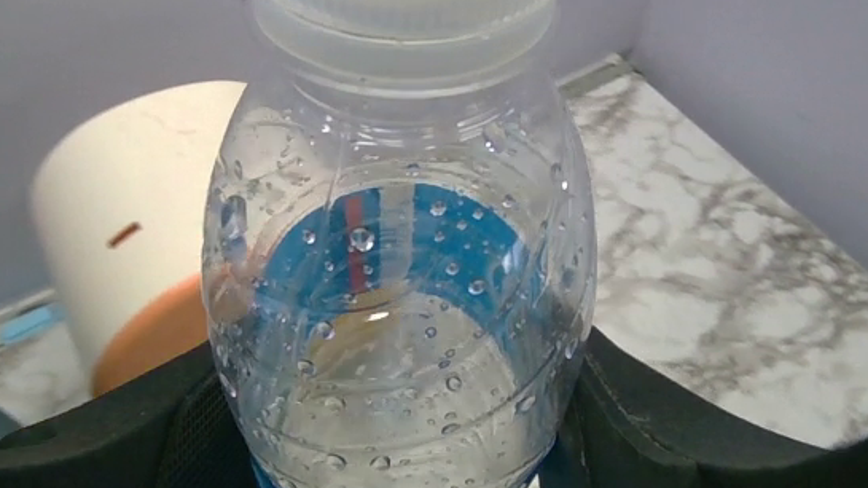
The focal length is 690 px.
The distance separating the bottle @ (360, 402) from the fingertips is 5 centimeters.
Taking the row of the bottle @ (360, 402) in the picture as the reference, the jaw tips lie above it.
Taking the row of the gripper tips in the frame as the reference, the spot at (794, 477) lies below it.
